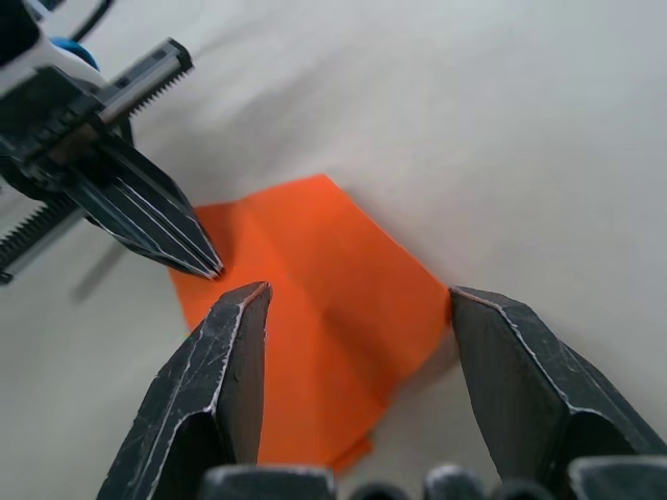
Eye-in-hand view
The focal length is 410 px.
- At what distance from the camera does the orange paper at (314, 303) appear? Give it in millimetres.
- roughly 112 millimetres
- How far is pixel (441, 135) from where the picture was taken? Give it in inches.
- roughly 5.3 inches
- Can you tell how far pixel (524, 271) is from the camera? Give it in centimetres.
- roughly 10.1 centimetres
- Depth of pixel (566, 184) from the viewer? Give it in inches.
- roughly 4.2 inches
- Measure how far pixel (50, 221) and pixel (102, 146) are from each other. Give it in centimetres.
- roughly 3.7 centimetres
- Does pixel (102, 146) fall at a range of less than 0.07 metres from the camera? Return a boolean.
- false
